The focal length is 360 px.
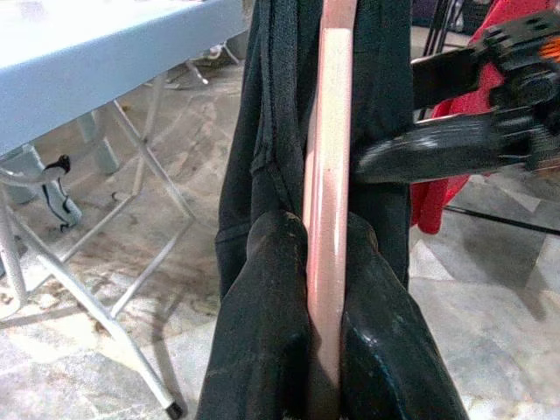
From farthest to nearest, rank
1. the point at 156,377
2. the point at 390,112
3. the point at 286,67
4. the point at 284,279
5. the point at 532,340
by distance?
1. the point at 532,340
2. the point at 156,377
3. the point at 390,112
4. the point at 286,67
5. the point at 284,279

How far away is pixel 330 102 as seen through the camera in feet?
0.239

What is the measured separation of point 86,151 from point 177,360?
492 millimetres

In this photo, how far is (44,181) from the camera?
676mm

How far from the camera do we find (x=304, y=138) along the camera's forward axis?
0.106 m

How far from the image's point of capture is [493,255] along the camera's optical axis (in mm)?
1073

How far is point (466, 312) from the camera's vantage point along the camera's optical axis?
92.8 cm

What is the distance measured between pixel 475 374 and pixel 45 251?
0.937 m

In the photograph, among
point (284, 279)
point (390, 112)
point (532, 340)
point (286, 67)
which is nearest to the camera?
point (284, 279)

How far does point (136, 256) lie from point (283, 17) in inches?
40.03

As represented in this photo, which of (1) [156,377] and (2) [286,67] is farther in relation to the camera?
(1) [156,377]

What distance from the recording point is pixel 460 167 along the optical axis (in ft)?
0.447

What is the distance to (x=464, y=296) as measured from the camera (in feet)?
3.162

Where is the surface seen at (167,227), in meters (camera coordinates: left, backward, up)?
(0.356, -1.100, -0.051)

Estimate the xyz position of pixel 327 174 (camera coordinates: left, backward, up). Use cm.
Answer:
(-0.8, -6.7, 0.7)

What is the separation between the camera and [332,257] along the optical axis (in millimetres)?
62

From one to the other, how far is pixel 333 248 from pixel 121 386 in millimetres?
863

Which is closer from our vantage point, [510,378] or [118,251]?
[510,378]

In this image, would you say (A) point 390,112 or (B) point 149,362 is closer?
(A) point 390,112

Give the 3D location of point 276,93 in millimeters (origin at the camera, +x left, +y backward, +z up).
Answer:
(2, -105, 35)

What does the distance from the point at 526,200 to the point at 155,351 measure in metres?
1.285

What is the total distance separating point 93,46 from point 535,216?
1.388 m

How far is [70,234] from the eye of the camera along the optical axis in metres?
1.054
